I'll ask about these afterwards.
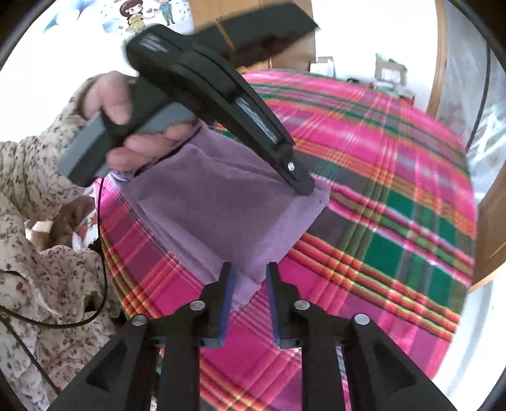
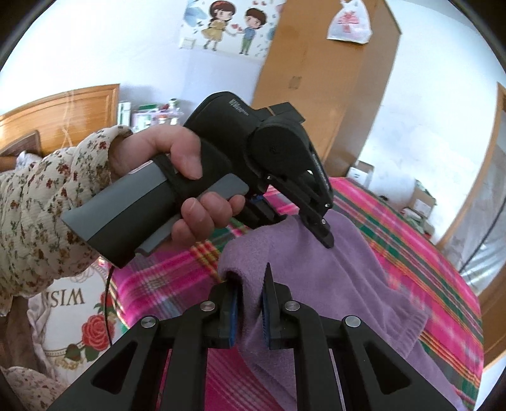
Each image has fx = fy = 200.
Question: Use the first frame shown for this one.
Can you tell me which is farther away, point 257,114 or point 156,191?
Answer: Point 156,191.

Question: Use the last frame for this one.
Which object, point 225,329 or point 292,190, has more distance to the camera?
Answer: Point 292,190.

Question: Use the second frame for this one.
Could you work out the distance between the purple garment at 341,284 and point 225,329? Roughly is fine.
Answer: Approximately 5 inches.

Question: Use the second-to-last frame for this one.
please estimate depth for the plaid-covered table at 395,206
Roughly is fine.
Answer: Approximately 8 inches.

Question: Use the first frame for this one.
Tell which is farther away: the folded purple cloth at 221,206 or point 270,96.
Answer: Point 270,96.

